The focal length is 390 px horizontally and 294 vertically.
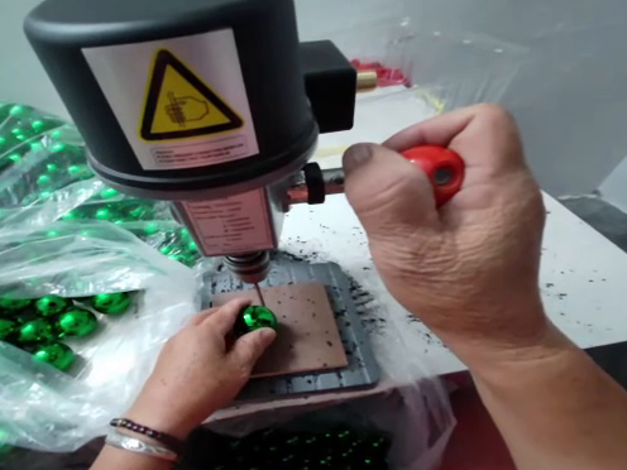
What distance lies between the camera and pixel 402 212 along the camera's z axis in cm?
12.9

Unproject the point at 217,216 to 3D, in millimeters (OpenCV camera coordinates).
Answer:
(-46, -11, 184)

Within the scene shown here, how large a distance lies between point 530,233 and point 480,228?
0.018m

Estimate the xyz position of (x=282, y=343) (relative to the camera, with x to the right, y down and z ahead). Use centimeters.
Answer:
(-2.7, 12.4, 33.3)

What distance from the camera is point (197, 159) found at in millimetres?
126

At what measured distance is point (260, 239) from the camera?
0.682 feet

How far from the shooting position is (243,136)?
0.126 meters

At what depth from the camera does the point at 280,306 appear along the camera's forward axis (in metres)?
0.365

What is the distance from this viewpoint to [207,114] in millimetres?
116

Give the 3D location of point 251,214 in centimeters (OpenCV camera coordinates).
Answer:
(-3.0, -1.3, 18.9)

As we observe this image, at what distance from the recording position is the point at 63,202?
1.321 feet

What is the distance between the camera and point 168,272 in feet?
1.073

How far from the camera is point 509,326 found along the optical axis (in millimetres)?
145
